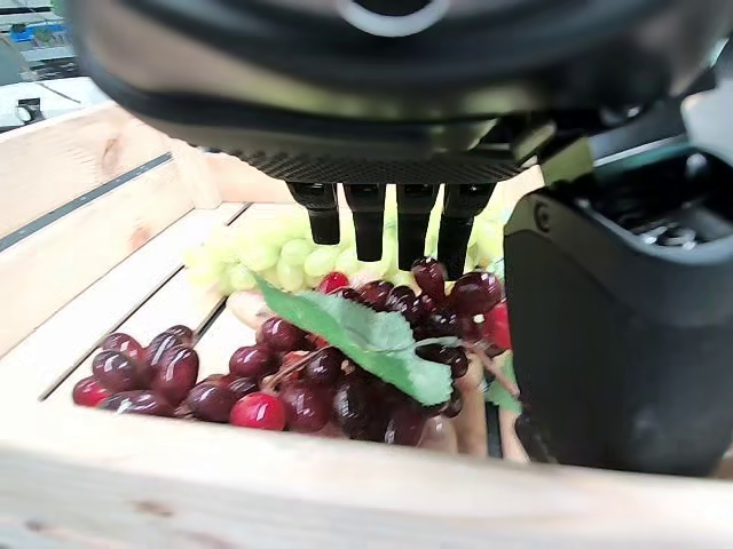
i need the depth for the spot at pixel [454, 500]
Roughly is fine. About 7 cm from the camera.
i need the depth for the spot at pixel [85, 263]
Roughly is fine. About 28 cm from the camera.
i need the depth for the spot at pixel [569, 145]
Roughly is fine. About 6 cm from the camera.
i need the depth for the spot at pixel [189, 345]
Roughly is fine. About 18 cm from the camera.
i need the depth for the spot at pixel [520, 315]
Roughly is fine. About 8 cm from the camera.
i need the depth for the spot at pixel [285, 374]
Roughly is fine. About 15 cm from the camera.
